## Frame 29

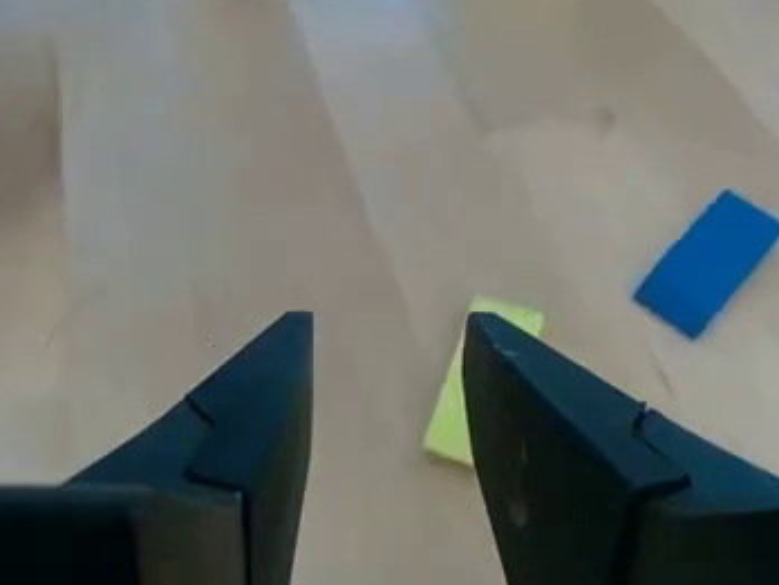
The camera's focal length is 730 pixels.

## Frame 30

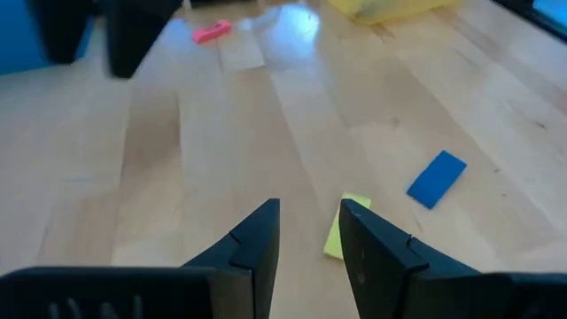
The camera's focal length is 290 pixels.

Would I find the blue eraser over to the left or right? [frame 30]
right
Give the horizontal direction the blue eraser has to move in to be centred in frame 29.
left
